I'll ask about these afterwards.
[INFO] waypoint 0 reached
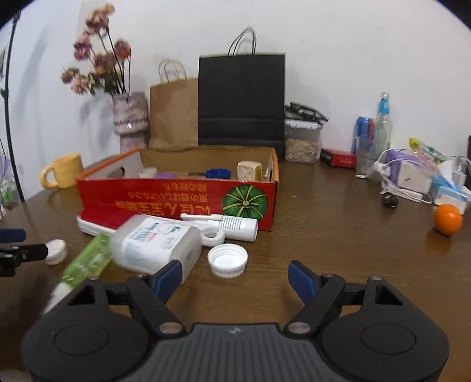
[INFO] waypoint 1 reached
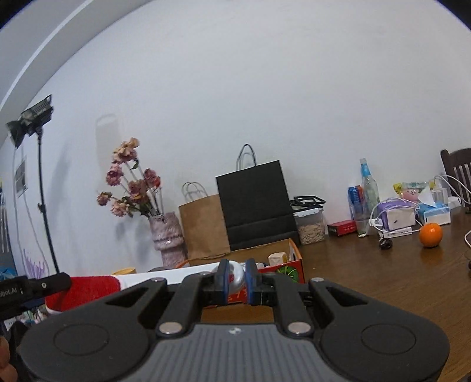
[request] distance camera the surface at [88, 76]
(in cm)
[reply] 108.2 cm from the camera.
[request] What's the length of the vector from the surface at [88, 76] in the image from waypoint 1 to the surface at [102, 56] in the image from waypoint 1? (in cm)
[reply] About 17.3 cm apart.
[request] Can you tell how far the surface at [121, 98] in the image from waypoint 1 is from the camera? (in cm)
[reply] The depth is 101.9 cm.
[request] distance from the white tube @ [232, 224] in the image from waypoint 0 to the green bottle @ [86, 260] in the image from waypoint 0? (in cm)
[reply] Close to 17.5 cm.
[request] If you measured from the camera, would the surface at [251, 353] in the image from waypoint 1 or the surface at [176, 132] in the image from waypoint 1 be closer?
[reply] I'd say the surface at [251, 353] in the image from waypoint 1.
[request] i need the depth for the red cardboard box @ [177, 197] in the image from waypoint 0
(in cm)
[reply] Depth: 28.7 cm.
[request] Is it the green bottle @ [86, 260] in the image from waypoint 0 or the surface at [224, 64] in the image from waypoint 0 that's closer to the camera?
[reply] Closer: the green bottle @ [86, 260] in the image from waypoint 0
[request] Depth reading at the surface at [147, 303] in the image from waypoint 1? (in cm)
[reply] Approximately 6.9 cm.
